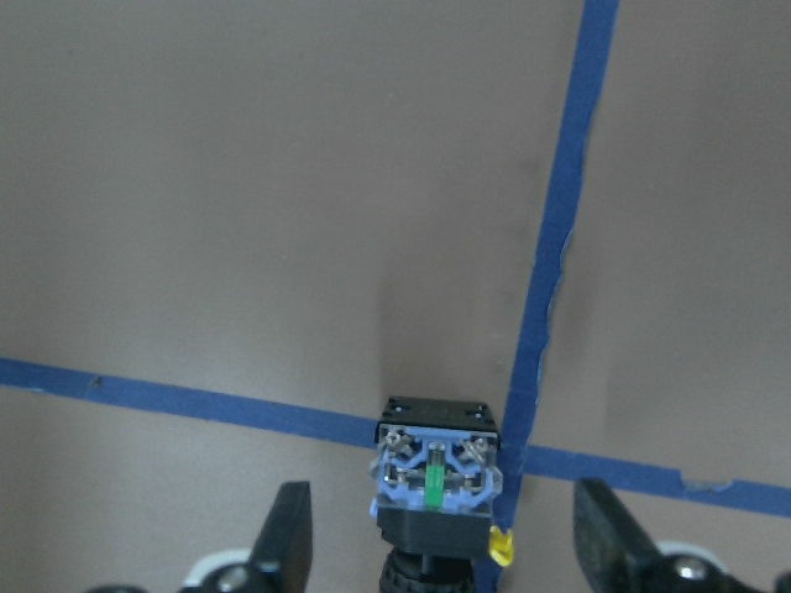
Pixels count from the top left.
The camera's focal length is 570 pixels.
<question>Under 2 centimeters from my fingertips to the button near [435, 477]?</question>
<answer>Yes</answer>
